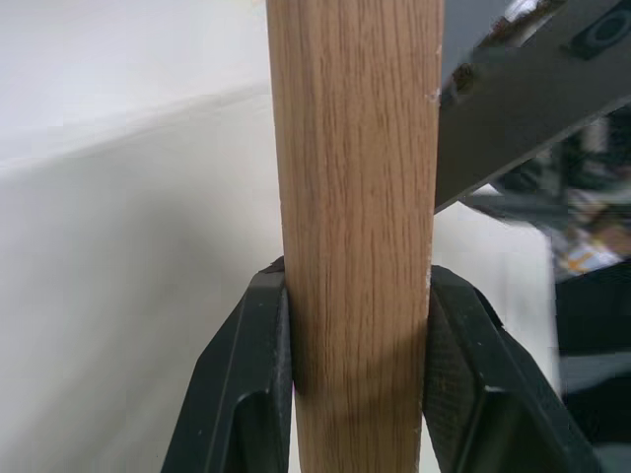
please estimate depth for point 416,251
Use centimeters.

7.2 centimeters

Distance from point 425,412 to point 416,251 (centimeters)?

3.6 centimeters

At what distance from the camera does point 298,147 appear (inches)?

2.8 inches

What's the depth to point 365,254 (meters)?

0.071 meters

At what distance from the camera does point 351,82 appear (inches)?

2.6 inches

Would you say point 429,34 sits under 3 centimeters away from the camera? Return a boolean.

False

